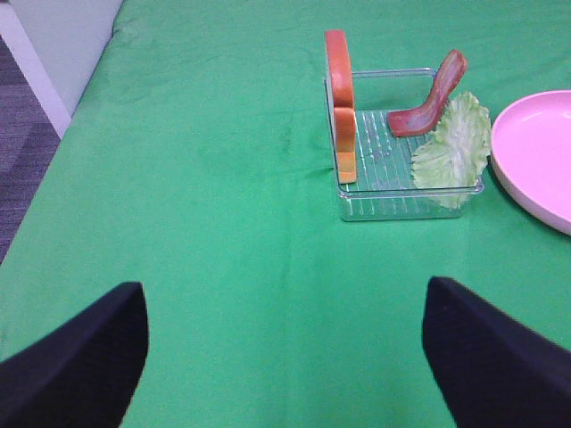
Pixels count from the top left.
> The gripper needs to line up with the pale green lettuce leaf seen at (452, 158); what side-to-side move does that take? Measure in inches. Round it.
Right: 7 inches
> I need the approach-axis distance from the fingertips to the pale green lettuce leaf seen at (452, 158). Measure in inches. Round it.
13 inches
